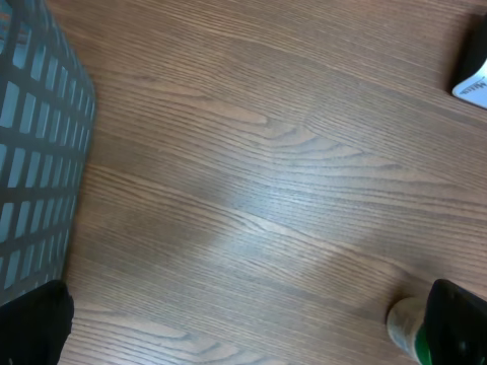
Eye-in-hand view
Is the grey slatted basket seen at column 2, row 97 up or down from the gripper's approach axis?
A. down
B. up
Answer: B
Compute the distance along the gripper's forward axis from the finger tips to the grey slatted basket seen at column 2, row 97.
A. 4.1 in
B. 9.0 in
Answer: A
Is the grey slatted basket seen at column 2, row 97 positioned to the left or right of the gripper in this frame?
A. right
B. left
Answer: B
